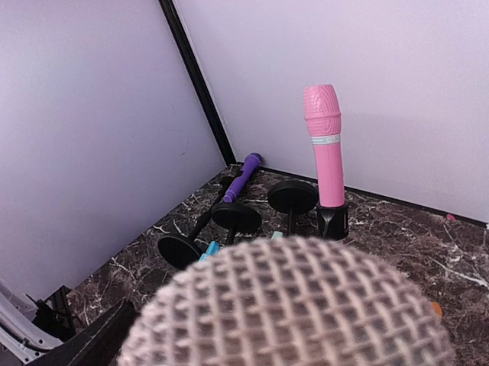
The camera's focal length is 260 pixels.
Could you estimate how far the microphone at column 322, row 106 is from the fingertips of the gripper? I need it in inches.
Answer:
Approximately 9.8 inches.
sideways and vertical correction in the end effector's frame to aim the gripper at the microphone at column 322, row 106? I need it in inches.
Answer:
Right by 3.7 inches, up by 1.8 inches.
